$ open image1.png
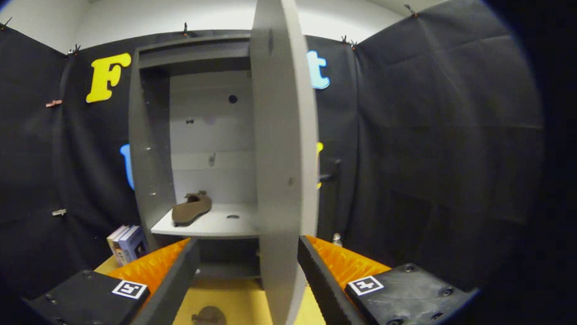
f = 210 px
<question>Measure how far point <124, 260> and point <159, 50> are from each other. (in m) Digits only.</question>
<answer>0.822</answer>
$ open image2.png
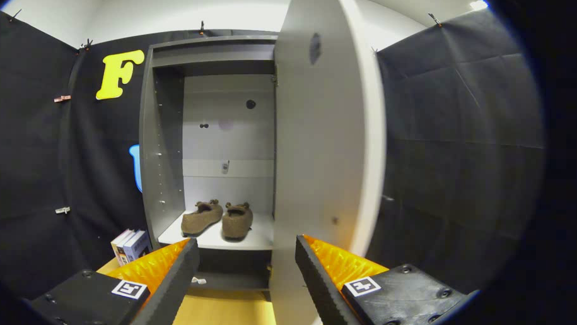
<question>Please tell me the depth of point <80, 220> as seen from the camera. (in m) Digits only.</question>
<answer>0.597</answer>
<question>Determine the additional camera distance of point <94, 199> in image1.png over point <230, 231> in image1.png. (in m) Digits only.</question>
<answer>0.110</answer>
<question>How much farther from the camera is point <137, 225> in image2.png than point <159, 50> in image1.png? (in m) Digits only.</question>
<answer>0.323</answer>
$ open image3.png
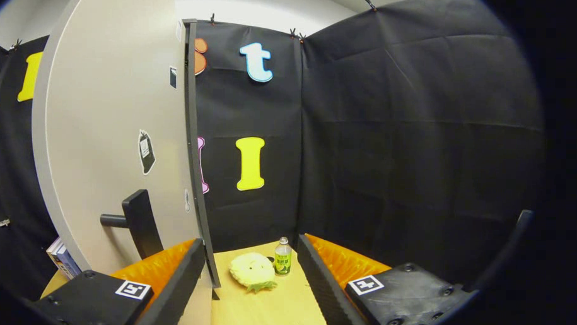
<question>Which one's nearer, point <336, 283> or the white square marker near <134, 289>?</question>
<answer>white square marker near <134, 289></answer>
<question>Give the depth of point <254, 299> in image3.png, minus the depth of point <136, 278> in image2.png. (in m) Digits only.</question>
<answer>0.502</answer>
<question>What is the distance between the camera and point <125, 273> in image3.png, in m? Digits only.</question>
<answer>0.067</answer>
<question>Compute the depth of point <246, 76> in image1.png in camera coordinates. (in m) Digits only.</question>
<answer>0.725</answer>
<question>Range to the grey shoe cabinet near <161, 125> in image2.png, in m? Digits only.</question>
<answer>0.530</answer>
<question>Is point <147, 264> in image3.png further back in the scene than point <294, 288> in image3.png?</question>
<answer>No</answer>
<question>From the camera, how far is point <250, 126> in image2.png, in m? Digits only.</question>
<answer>0.735</answer>
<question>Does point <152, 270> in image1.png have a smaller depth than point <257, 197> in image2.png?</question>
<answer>Yes</answer>
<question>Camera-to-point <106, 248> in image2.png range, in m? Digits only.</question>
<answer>0.661</answer>
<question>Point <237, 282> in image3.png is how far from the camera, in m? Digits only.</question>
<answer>0.664</answer>
